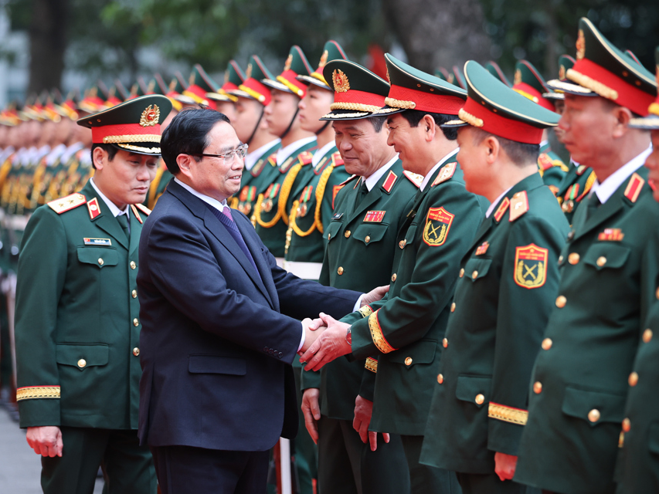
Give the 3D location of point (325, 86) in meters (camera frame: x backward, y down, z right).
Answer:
(-10.85, -0.93, -0.02)

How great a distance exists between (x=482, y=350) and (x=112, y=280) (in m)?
2.17

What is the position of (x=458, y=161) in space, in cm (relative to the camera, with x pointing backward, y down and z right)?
(-636, -29, 44)

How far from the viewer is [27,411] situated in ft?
23.4

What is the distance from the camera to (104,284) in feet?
24.3

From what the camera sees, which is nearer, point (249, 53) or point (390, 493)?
point (390, 493)

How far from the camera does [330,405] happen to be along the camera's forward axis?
768 cm

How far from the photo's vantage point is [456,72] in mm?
13111

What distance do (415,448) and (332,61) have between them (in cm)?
233

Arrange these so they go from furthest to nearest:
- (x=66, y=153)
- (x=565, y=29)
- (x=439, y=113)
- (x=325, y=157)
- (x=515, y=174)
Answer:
(x=565, y=29) → (x=66, y=153) → (x=325, y=157) → (x=439, y=113) → (x=515, y=174)

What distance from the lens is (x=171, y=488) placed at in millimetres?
6390

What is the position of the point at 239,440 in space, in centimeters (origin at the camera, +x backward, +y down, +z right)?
(-637, 66, -30)

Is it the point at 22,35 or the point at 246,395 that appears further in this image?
the point at 22,35

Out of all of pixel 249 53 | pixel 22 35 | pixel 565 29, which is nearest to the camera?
pixel 565 29

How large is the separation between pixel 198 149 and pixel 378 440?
1517 millimetres

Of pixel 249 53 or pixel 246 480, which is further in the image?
pixel 249 53

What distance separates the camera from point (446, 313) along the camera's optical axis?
677 centimetres

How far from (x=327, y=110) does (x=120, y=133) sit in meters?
3.21

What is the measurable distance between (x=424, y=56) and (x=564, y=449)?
15.4 metres

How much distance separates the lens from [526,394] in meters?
5.46

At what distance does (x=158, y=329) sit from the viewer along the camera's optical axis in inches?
256

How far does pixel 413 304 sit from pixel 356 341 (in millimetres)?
465

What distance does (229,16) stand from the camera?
93.6 ft
